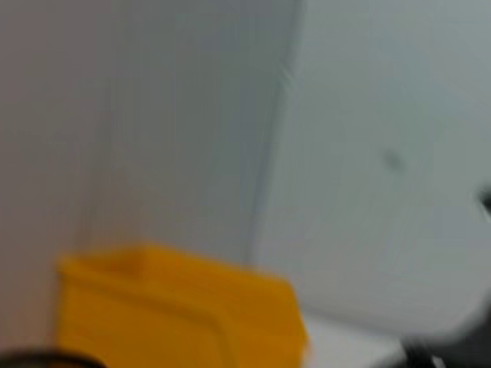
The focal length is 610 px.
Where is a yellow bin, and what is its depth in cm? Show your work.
Location: (146, 307)
Endpoints: (58, 306), (296, 306)
Apparent size = 296 − 58 = 238 px
True size ≈ 22.5 cm
Distance = focal length × true size / apparent size = 610 × 22.5 / 238 = 57.7 cm
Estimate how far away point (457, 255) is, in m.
0.876
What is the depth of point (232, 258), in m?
0.934
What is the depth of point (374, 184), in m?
0.917
